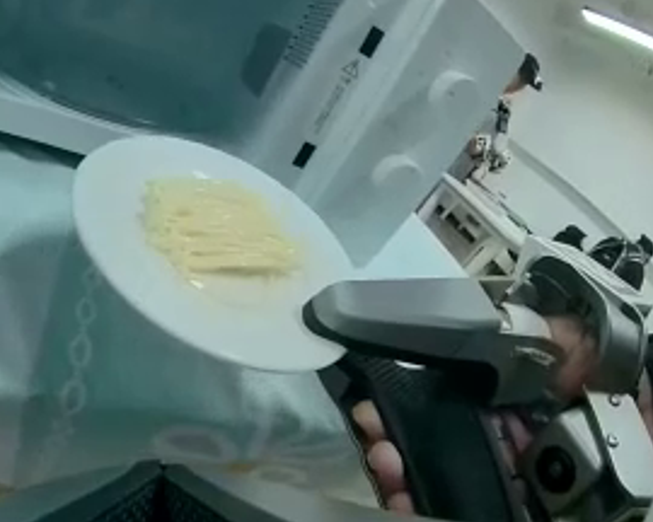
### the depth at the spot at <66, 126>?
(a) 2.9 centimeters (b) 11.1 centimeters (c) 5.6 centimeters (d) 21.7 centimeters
(d) 21.7 centimeters

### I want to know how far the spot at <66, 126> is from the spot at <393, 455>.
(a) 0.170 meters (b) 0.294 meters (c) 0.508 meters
(b) 0.294 meters

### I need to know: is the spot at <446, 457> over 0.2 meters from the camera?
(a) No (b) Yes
(a) No

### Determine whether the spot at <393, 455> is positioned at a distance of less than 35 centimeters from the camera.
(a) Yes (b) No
(a) Yes

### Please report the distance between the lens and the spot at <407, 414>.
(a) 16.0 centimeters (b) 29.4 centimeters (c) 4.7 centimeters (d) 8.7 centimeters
(a) 16.0 centimeters

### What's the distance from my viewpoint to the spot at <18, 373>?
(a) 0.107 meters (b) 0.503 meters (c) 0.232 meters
(a) 0.107 meters

